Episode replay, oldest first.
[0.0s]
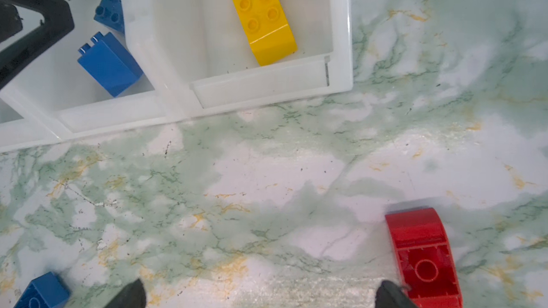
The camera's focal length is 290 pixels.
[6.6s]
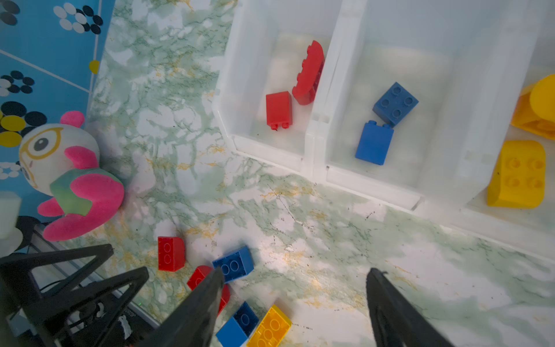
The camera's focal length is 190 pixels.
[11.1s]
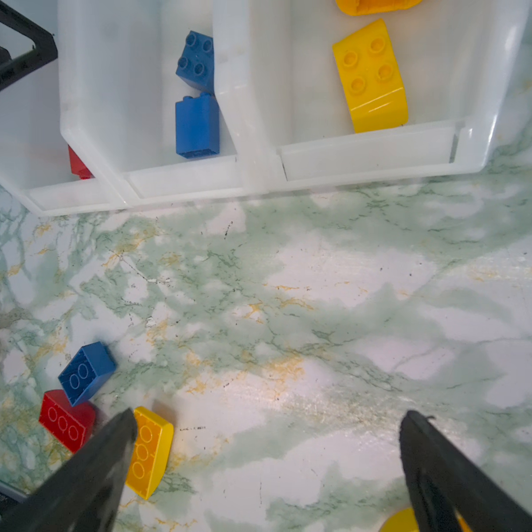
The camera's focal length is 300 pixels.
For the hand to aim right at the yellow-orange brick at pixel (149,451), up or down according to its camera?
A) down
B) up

A

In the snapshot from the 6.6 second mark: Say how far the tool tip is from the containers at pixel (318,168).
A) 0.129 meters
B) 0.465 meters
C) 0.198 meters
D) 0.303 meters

A

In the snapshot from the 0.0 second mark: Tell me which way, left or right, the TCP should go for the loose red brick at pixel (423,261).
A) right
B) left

A

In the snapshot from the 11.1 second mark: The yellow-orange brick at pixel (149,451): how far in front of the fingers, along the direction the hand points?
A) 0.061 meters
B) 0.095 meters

B

